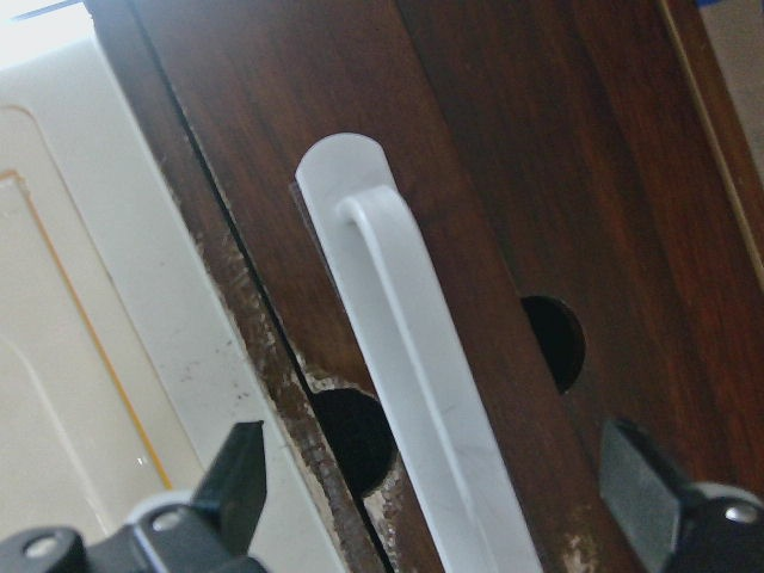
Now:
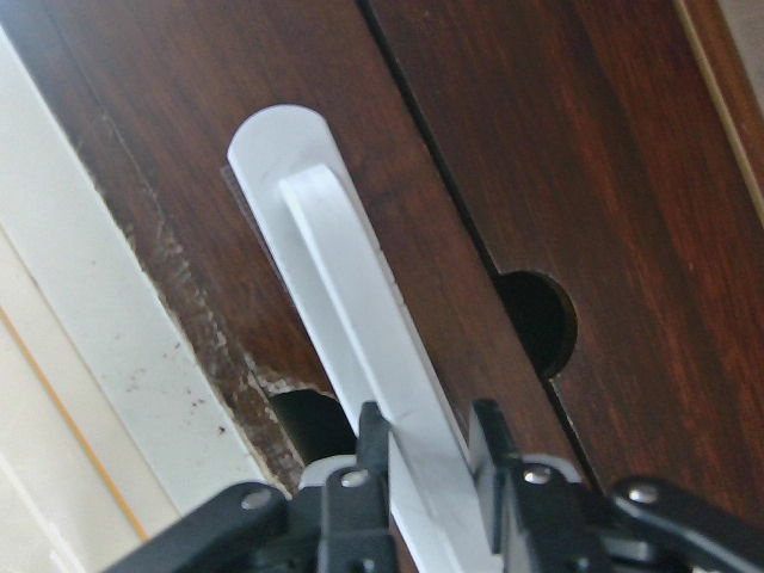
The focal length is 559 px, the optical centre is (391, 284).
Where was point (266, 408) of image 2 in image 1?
[305, 404]
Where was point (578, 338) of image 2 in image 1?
[586, 360]
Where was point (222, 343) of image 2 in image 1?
[271, 342]
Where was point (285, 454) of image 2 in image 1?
[319, 447]
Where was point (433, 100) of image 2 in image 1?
[469, 141]
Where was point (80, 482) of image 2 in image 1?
[132, 461]
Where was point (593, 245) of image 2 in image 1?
[603, 277]
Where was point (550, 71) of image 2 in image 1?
[572, 121]
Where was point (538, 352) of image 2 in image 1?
[550, 371]
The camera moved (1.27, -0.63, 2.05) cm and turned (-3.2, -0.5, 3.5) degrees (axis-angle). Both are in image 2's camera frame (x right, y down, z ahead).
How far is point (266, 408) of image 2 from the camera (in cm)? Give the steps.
Same point in image 1: (305, 404)
Lens distortion: small
Corrected for the turn = (305, 404) rotated by (3.2, 0.5, -3.5) degrees = (317, 376)
Parallax in x = 317 - 266 = 51 px
Pixels from centre = 317 - 391 = -74 px
Depth = (focal length × move right - pixels from centre × move ahead) / parallax = (559 × 1.27 - (-74) × 2.05) / 51 = (709.93 - (-151.7)) / 51 = 861.63 / 51 = 16.9 cm
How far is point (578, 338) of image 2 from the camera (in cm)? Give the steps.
Same point in image 1: (586, 360)
Lens distortion: small
Corrected for the turn = (586, 360) rotated by (3.2, 0.5, -3.5) degrees = (594, 316)
Parallax in y = 316 - 338 = -22 px
Pixels from centre = 316 - 284 = 32 px
Depth = (focal length × move down - pixels from centre × move ahead) / parallax = (559 × (-0.63) - 32 × 2.05) / (-22) = (-352.17 - 65.6) / (-22) = -417.77 / (-22) = 19.0 cm
